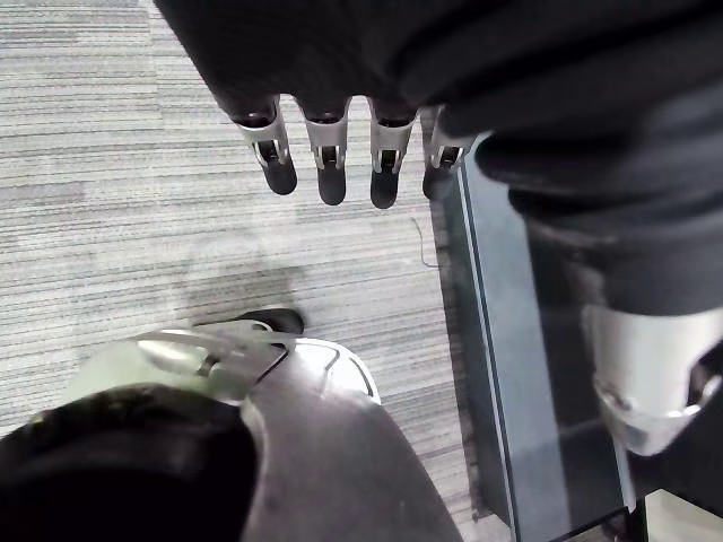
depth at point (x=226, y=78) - 8 cm.
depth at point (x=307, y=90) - 8 cm.
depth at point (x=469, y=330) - 60 cm.
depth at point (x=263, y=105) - 10 cm.
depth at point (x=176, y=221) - 55 cm.
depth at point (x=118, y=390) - 14 cm.
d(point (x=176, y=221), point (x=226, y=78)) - 55 cm.
